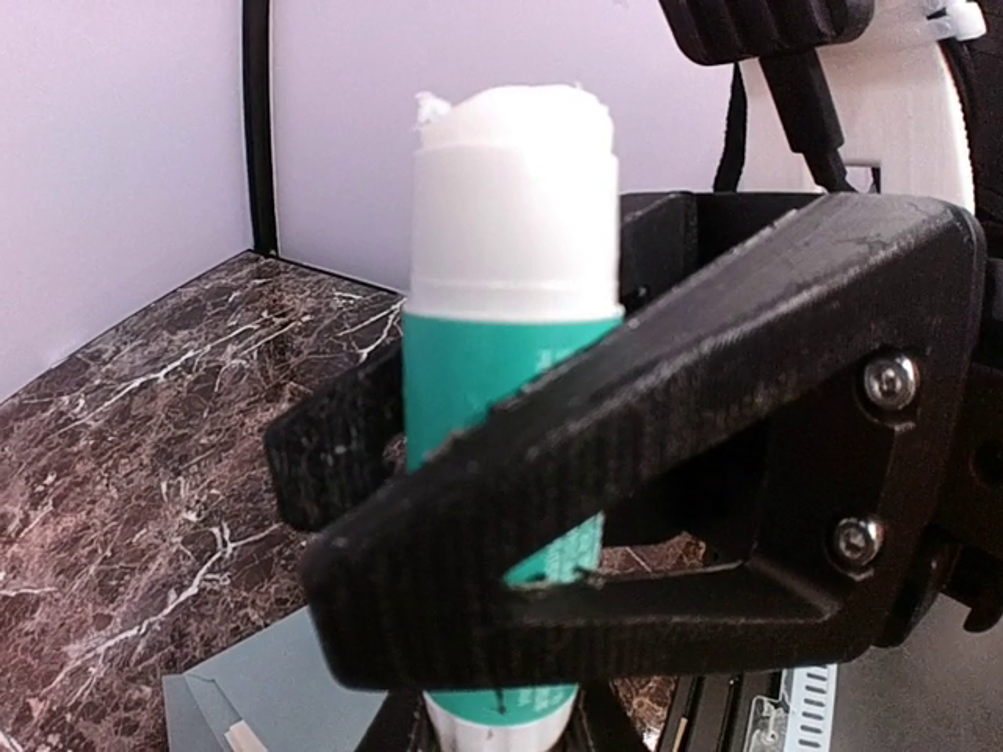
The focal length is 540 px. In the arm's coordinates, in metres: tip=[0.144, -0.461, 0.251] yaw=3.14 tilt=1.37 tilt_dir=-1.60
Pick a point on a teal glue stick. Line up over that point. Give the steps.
Teal glue stick: at (517, 204)
Where the gripper would land: (501, 663)
Error right in the image ≈ -0.009 m (measured in the arm's xy plane; from this camera angle, the point appears right of the landing spot)
Error up in the image ≈ 0.004 m
Image right, in the arm's axes = (cos(yaw), sin(yaw)) = (cos(3.14), sin(3.14)) = (-1.000, 0.002)
Image up, in the arm's axes = (-sin(yaw), cos(yaw)) = (-0.002, -1.000)
Move = error right × image right + error up × image up = -0.009 × (-1.000, 0.002) + 0.004 × (-0.002, -1.000) = (0.009, -0.004) m
Target = tip + move = (0.144, -0.461) + (0.009, -0.004) = (0.153, -0.465) m
Length of the move = √(0.009² + (-0.004)²) = 0.010 m
Lined up already (within 0.02 m)? 0.010 < 0.02, so yes
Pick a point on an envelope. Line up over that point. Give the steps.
Envelope: at (267, 696)
Where the gripper would land: (501, 663)
Error right in the image ≈ -0.115 m
Error up in the image ≈ 0.066 m (measured in the arm's xy plane; from this camera angle, the point appears below the landing spot)
Image right, in the arm's axes = (cos(yaw), sin(yaw)) = (cos(3.14), sin(3.14)) = (-1.000, 0.002)
Image up, in the arm's axes = (-sin(yaw), cos(yaw)) = (-0.002, -1.000)
Move = error right × image right + error up × image up = -0.115 × (-1.000, 0.002) + 0.066 × (-0.002, -1.000) = (0.115, -0.066) m
Target = tip + move = (0.144, -0.461) + (0.115, -0.066) = (0.259, -0.527) m
Length of the move = √(0.115² + (-0.066)²) = 0.133 m
Lined up already (within 0.02 m)? 0.133 ≥ 0.02, so no
